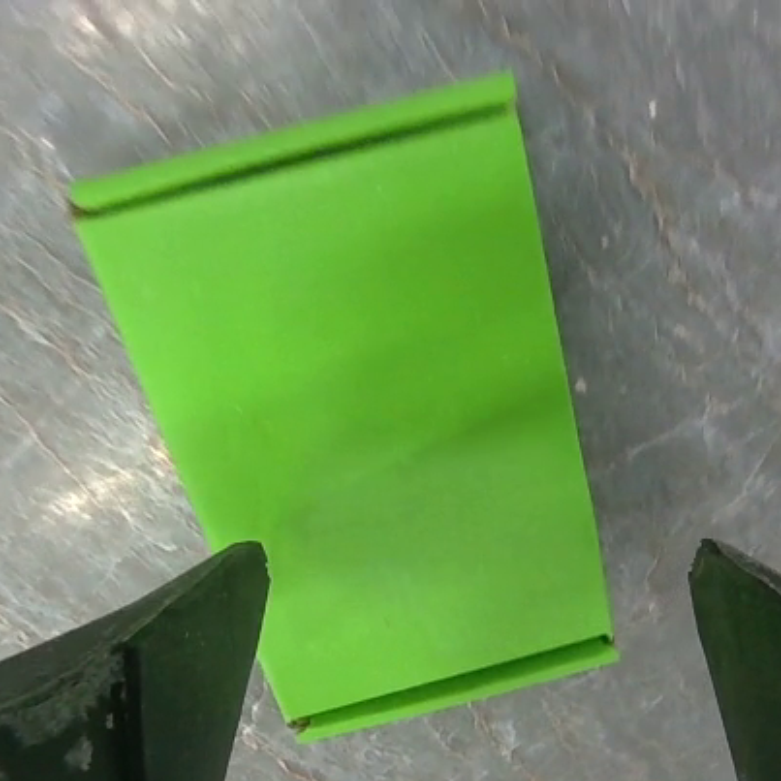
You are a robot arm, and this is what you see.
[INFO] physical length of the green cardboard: 13.1 cm
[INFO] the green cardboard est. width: 8.0 cm
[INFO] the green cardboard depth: 14.1 cm
